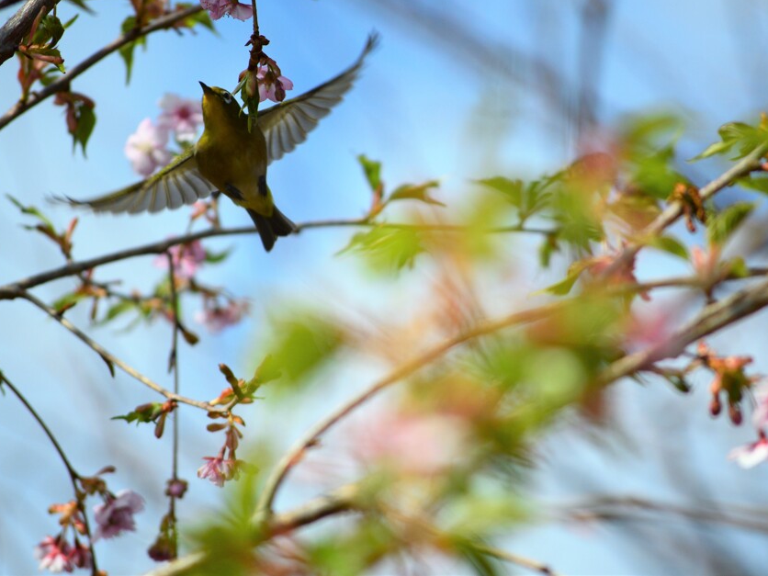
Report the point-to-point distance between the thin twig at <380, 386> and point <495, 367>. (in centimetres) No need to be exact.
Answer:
5 centimetres
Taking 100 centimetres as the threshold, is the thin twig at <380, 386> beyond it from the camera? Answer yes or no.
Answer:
no
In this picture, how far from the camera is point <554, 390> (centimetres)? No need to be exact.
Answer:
50 centimetres
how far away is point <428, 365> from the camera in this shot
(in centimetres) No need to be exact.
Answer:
52 centimetres
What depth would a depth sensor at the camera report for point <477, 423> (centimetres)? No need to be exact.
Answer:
50 centimetres
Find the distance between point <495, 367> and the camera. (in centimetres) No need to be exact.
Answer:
50 centimetres
